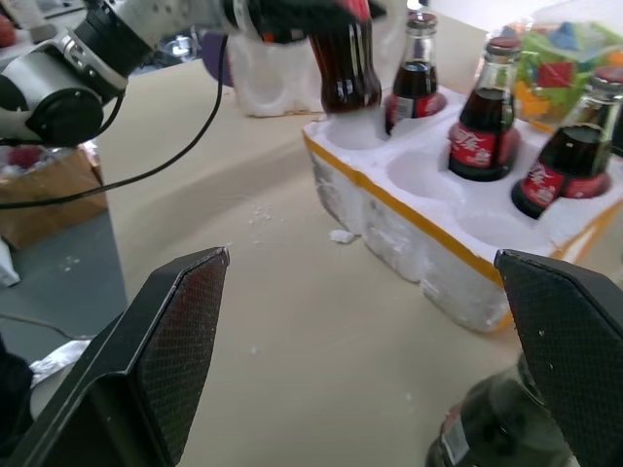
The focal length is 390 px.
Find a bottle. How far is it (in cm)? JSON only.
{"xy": [483, 138], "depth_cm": 32.3}
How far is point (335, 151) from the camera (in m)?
0.352
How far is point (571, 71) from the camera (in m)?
0.485
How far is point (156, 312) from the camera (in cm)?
6.4
